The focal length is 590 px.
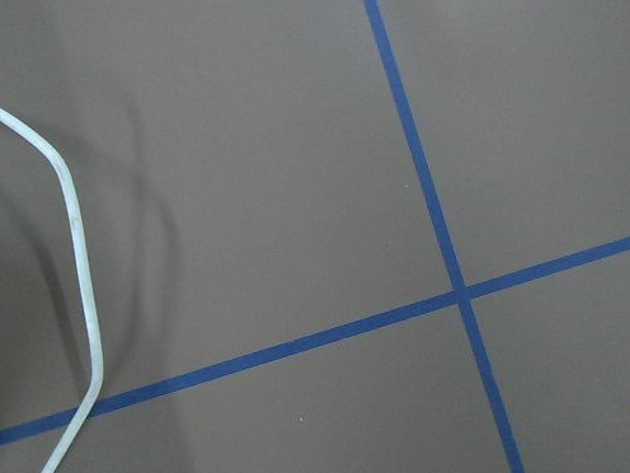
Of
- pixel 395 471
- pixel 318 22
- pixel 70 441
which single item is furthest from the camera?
pixel 318 22

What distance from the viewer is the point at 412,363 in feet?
1.431

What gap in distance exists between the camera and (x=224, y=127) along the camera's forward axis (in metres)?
0.439

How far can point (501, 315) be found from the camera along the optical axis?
44.7 cm

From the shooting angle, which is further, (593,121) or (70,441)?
(593,121)

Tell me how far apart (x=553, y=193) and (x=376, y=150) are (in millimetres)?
142

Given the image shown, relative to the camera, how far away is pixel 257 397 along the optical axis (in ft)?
1.387

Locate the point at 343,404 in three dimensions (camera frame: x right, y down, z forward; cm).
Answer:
(2.1, 12.3, 42.8)

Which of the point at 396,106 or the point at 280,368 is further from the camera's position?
the point at 396,106

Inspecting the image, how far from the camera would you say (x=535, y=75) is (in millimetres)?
468

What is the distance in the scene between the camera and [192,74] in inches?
17.35

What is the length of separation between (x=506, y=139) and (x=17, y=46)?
0.371 m

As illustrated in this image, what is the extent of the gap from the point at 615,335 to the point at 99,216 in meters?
0.398

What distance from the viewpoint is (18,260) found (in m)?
0.416

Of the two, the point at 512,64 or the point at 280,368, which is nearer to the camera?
the point at 280,368

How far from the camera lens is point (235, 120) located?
44.1 centimetres

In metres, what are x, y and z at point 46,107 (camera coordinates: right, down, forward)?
(-0.195, -0.093, 0.428)

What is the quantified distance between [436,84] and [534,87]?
79mm

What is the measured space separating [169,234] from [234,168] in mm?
68

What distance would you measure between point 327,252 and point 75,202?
0.176 metres

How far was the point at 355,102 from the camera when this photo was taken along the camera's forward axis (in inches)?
17.77

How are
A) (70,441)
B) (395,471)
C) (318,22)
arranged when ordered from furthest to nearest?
(318,22) → (395,471) → (70,441)

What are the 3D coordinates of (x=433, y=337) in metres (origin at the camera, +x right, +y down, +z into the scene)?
(0.089, 0.076, 0.440)
